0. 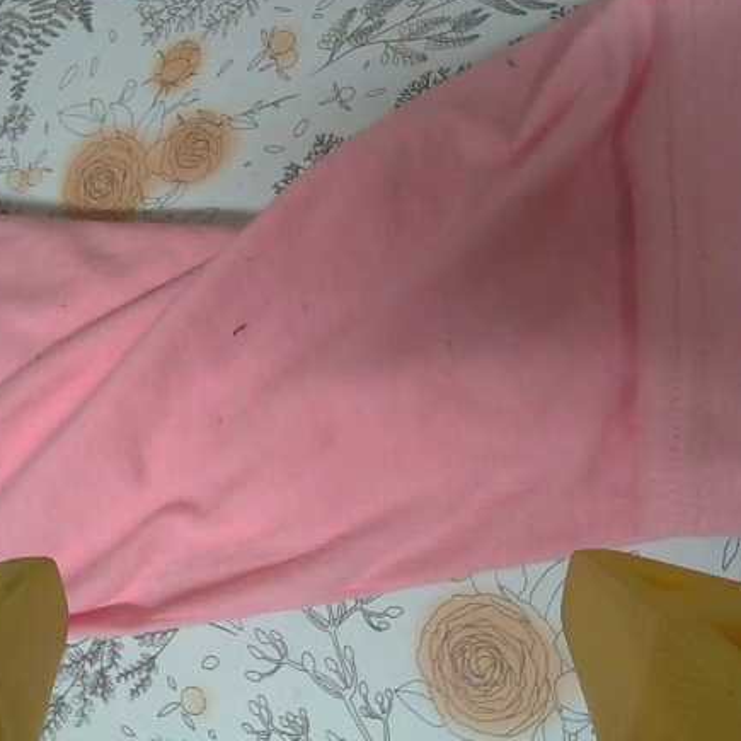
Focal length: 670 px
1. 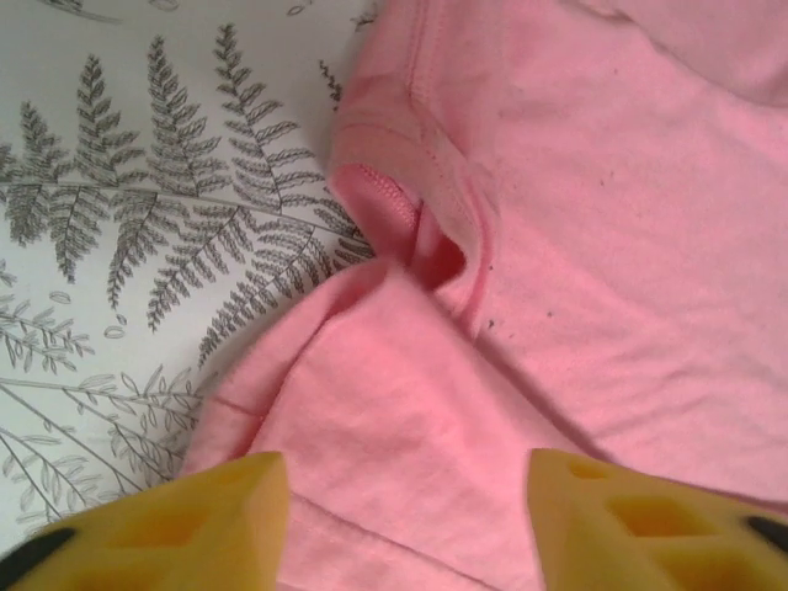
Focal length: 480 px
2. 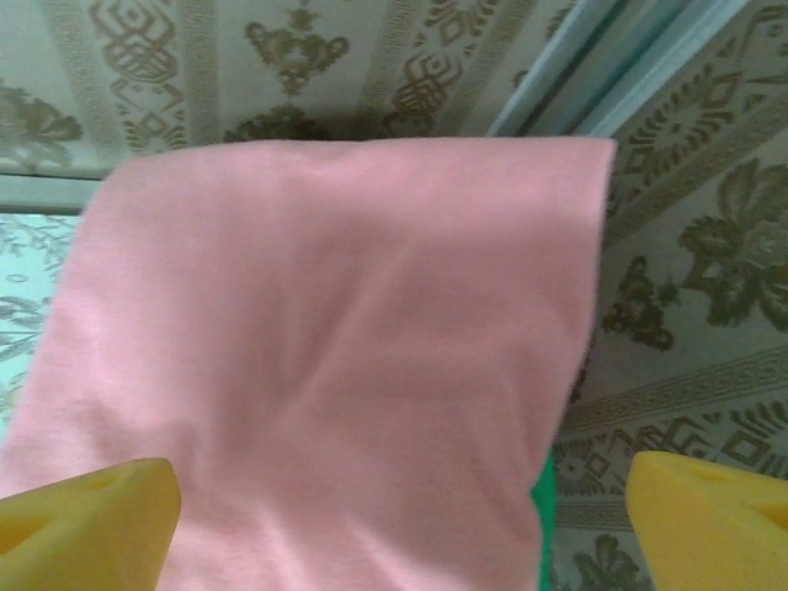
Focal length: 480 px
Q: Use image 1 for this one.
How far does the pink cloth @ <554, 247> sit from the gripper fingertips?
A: Looks like 12.8cm.
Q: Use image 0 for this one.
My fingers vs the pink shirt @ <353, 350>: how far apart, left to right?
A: Roughly 1.4cm right.
